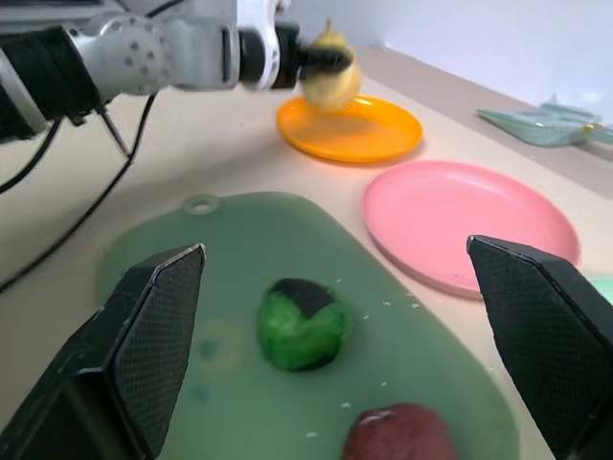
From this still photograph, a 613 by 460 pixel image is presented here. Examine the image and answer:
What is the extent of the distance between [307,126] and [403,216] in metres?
0.214

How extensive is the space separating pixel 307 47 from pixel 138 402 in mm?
395

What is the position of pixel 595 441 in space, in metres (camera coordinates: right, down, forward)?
(0.047, 0.034, 0.060)

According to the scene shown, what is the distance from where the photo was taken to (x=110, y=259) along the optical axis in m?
0.310

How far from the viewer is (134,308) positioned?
0.064 m

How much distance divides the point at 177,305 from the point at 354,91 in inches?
16.49

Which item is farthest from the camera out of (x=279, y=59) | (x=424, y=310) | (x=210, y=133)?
(x=210, y=133)

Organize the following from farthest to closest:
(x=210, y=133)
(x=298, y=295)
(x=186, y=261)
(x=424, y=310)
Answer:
(x=210, y=133), (x=424, y=310), (x=298, y=295), (x=186, y=261)

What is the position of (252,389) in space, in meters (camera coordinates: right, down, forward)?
(-0.030, 0.098, 0.231)

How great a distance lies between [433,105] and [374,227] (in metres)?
0.360

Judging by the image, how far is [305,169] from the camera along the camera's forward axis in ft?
1.439

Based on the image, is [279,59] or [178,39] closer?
[178,39]

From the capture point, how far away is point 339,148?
474 mm

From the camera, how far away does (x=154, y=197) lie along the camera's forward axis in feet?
1.251

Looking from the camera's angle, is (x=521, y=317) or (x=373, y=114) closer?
(x=521, y=317)

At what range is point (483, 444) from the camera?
210mm

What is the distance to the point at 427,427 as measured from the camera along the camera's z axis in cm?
16.9

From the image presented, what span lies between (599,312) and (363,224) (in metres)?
0.303

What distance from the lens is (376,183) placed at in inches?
15.69

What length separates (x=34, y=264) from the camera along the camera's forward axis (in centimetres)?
30.2

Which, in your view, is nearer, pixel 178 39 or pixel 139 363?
pixel 139 363

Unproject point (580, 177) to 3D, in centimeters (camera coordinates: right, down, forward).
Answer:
(33.9, -6.4, 45.6)

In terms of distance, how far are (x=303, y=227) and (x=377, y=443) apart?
21.2cm
